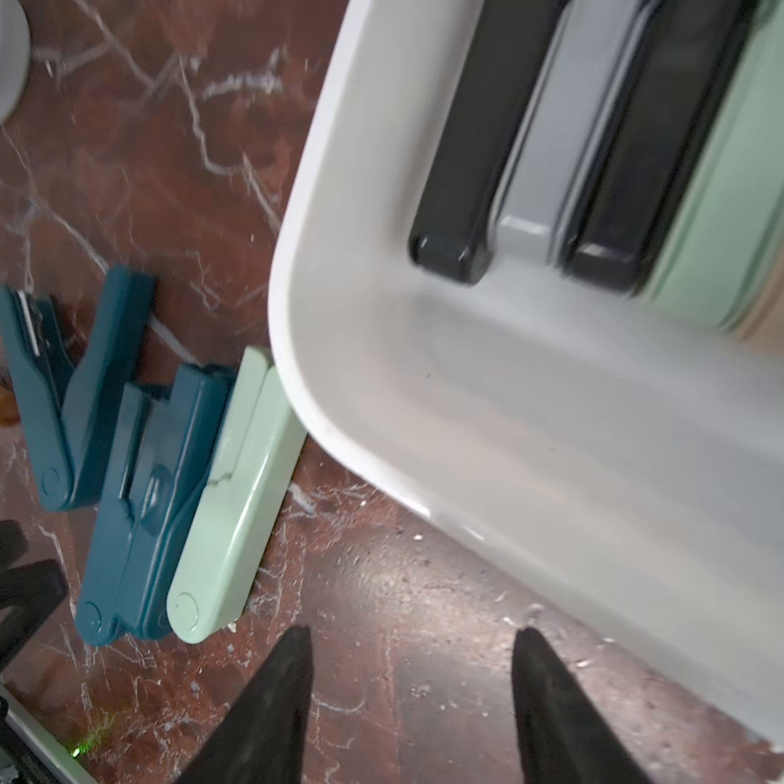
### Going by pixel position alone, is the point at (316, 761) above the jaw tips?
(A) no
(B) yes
A

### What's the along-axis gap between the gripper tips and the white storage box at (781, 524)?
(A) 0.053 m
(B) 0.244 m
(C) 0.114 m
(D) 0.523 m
A

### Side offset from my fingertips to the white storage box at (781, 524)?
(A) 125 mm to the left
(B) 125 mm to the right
B

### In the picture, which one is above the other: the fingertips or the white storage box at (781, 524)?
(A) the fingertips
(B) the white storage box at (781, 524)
B

